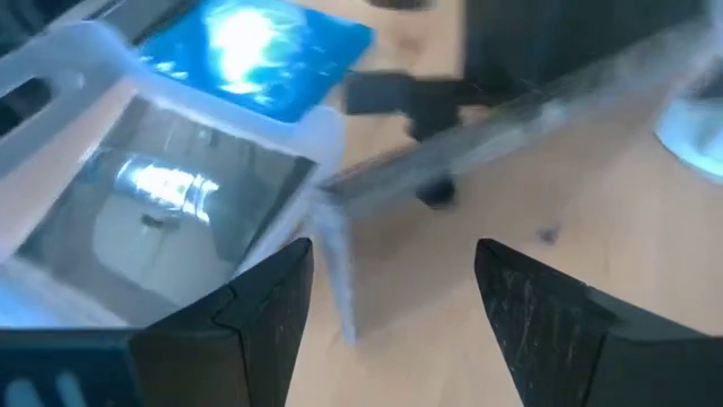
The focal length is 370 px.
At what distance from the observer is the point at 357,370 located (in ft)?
0.60

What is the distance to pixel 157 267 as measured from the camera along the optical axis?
21.0 cm

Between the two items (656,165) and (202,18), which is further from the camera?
(202,18)

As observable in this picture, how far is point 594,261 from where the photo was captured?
0.21 metres

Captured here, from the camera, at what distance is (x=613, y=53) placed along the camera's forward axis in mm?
129

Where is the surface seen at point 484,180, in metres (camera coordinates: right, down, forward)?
(0.082, -0.016, 0.244)

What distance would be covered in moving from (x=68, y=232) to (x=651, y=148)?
389mm

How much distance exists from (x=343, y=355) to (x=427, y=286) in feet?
0.19

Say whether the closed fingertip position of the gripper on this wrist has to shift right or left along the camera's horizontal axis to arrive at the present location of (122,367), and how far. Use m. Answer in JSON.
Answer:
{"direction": "left", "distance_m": 0.035}

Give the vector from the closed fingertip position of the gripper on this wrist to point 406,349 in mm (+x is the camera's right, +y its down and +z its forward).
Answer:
(12, 56, 78)

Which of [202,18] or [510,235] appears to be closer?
[510,235]

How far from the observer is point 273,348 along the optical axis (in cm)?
8.1

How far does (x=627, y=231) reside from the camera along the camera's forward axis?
22.0 centimetres

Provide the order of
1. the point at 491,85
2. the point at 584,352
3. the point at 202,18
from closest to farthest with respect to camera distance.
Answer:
the point at 584,352
the point at 491,85
the point at 202,18

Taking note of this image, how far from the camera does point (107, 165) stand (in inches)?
9.77

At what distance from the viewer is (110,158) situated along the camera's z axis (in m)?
0.25

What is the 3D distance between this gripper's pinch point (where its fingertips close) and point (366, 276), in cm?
10.3

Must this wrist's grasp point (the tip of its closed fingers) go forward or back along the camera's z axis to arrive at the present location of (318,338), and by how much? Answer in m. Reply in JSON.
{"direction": "forward", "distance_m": 0.082}

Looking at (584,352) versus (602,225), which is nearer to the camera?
(584,352)

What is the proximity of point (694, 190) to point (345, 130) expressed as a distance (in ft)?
0.77

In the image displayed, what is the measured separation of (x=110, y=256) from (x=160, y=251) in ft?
0.10

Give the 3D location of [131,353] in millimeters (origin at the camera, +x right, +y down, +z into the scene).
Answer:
(-25, 16, 39)

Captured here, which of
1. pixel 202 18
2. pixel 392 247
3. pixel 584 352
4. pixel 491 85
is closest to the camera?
pixel 584 352

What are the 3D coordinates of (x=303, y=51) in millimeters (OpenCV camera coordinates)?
(-46, -122, 292)

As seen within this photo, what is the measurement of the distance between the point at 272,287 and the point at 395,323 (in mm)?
129

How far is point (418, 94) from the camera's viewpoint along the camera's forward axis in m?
0.17

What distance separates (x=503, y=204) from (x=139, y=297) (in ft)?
0.73
